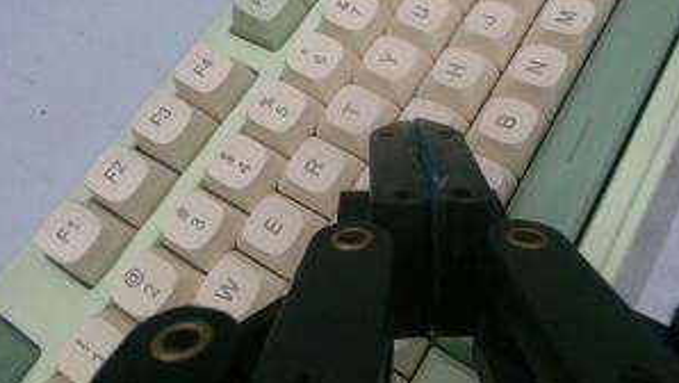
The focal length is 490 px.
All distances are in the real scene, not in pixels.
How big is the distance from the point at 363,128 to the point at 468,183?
5.1cm

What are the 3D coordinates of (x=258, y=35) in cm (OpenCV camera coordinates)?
(-2.4, -4.8, 15.5)

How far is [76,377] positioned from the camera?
0.12 m

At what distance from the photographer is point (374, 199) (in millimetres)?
84

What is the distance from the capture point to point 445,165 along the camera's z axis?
92 millimetres

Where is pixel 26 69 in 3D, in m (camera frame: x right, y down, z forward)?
(-0.139, -0.054, 0.232)

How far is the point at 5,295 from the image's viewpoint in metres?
0.14

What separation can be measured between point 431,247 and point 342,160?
50 millimetres

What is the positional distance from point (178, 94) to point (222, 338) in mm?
101

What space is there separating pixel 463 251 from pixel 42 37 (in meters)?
0.24

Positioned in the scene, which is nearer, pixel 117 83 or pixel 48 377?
pixel 48 377

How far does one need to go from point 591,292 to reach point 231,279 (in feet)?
0.28

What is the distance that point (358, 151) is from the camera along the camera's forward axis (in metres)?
0.13

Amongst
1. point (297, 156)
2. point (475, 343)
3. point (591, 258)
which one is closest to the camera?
point (475, 343)

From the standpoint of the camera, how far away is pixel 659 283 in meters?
0.12

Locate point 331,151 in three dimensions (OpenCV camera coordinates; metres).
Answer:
(-0.002, -0.010, 0.131)

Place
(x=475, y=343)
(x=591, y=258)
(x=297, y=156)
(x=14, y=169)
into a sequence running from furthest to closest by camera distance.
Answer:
(x=14, y=169) → (x=297, y=156) → (x=591, y=258) → (x=475, y=343)

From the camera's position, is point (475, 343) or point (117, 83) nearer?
point (475, 343)

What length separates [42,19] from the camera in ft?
0.81

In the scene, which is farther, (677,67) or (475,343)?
(677,67)

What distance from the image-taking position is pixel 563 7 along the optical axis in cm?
13.3

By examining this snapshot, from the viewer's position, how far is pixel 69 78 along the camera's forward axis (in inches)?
8.72

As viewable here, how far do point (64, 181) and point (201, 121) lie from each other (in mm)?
85
